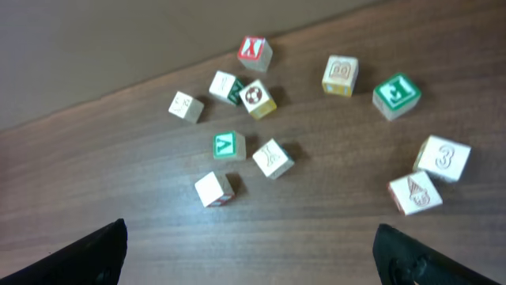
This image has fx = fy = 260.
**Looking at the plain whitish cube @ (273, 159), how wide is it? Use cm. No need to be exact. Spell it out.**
Three centimetres.

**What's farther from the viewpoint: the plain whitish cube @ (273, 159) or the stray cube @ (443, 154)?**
The plain whitish cube.

